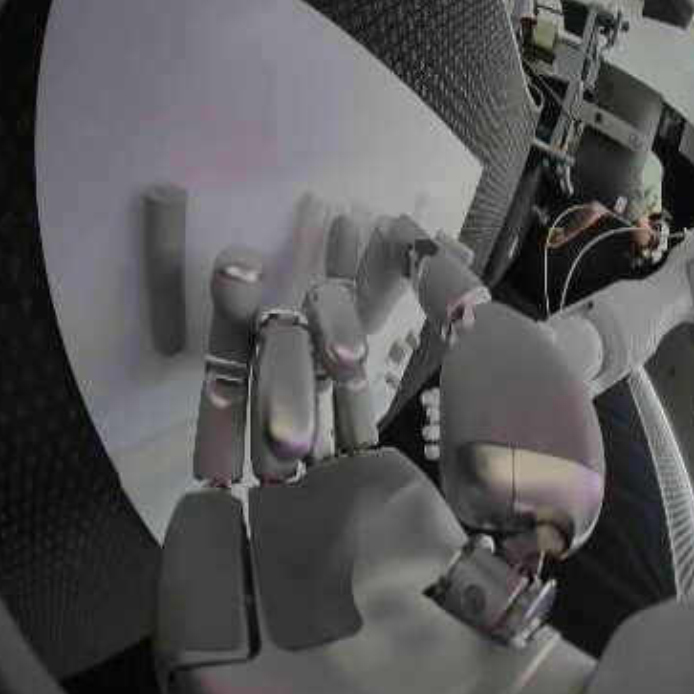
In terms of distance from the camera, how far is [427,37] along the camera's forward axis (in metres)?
0.109

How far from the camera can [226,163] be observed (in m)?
0.084

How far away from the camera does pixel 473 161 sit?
0.784ft

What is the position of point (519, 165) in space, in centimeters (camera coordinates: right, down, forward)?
(37.4, -31.2, 41.8)

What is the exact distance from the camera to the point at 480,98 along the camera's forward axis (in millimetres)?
188

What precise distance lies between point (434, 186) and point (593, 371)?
0.290 m

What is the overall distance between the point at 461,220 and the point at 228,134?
0.299m

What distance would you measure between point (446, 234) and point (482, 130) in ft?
0.369

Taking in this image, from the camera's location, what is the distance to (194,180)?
0.079m

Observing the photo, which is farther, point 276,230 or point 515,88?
point 515,88

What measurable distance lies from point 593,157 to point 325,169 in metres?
1.314

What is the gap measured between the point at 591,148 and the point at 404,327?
1221 mm

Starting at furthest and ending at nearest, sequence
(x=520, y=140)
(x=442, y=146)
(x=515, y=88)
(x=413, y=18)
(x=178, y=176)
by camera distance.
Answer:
1. (x=520, y=140)
2. (x=515, y=88)
3. (x=442, y=146)
4. (x=413, y=18)
5. (x=178, y=176)

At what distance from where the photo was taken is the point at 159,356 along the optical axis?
103 millimetres

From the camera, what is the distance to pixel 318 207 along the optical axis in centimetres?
12.8

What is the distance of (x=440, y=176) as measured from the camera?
20.2 cm

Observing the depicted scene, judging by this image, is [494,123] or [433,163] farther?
[494,123]

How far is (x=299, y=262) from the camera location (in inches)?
5.47

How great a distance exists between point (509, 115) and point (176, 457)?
1.581ft

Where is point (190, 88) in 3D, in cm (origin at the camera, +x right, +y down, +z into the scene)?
(-5.6, -6.6, 5.9)

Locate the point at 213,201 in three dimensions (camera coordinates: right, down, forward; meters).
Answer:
(-0.055, -0.044, 0.088)

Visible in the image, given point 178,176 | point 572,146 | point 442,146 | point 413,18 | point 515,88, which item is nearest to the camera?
point 178,176

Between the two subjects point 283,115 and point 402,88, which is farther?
point 402,88
